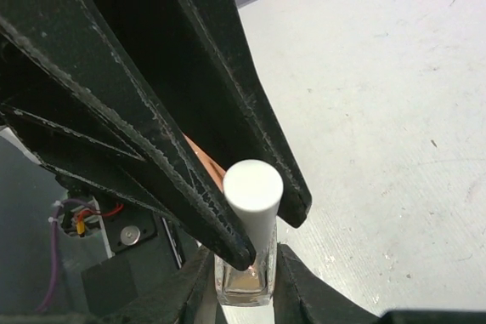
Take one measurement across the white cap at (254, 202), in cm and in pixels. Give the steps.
Physical size: about 1.3 cm
Edges: (236, 213), (283, 187)
Apparent size = sqrt((283 - 236)^2 + (213 - 187)^2) = 54 px
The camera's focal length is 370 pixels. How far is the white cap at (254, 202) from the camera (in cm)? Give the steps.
Distance = focal length * physical size / apparent size = 370 * 1.3 / 54 = 8.9 cm
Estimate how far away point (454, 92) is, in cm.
51.6
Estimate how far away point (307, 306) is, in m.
0.081
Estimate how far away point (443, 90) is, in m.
0.520
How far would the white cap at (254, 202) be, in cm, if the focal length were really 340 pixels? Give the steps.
Distance = focal length * physical size / apparent size = 340 * 1.3 / 54 = 8.2 cm
